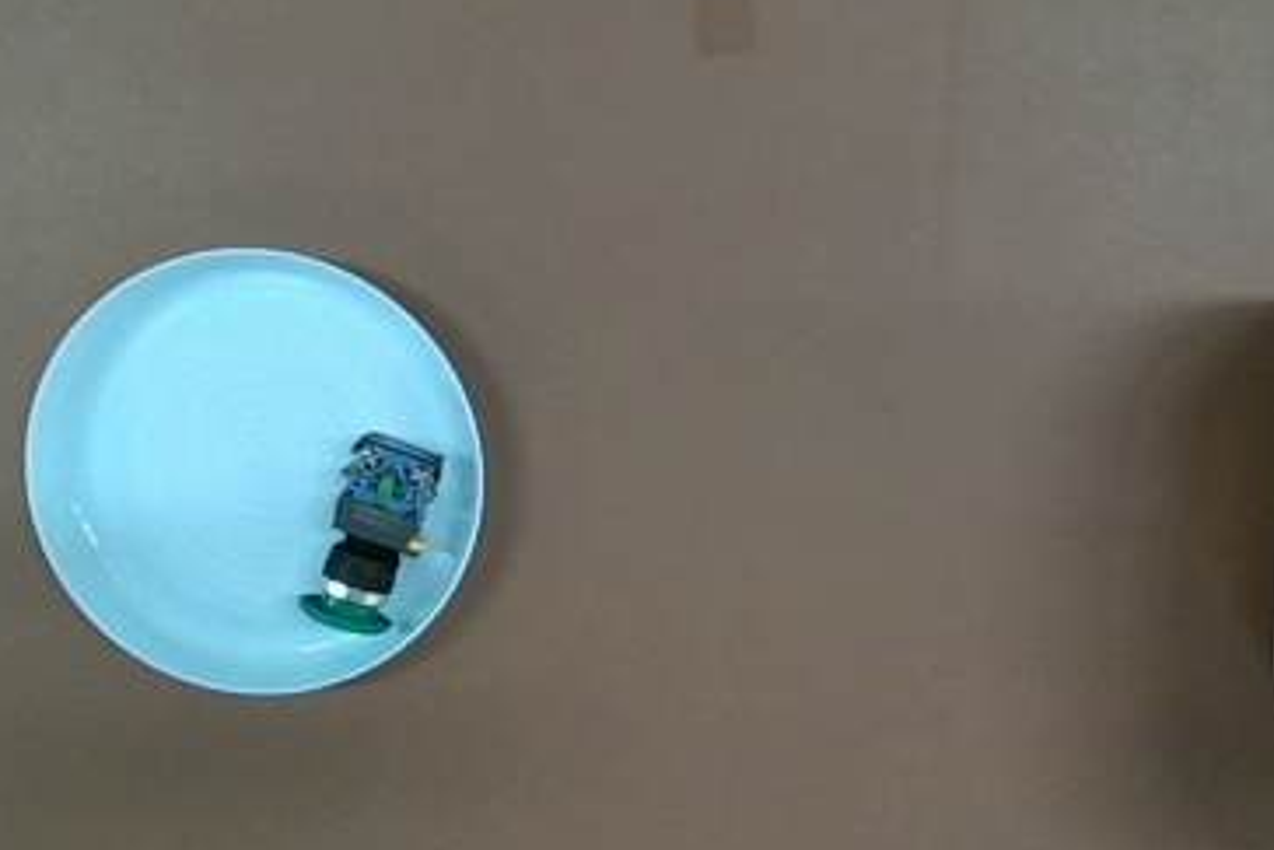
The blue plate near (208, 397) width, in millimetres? About 186 mm across.
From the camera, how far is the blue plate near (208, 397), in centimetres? It's 56.4 cm away.
